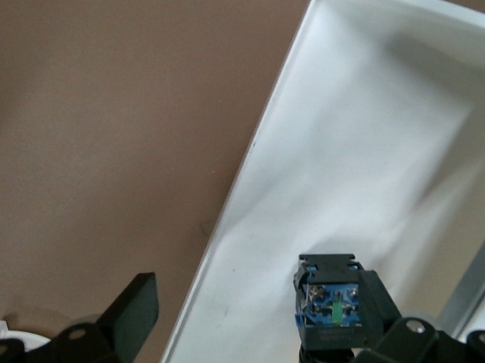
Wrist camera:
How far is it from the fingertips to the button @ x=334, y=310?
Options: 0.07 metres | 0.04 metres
0.04 metres
